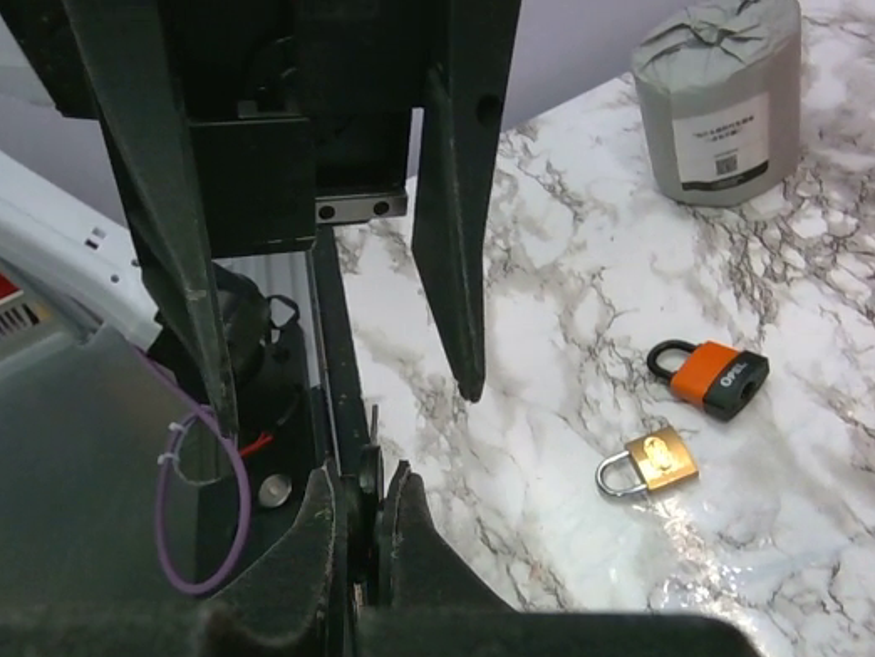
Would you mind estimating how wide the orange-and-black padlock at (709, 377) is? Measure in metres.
0.044 metres.

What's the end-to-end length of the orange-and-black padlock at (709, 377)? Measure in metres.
0.072 metres.

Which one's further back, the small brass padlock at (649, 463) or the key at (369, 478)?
The small brass padlock.

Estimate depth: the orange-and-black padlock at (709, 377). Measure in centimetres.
41.0 centimetres.

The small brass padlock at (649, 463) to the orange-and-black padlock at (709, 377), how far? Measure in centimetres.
6.6 centimetres.

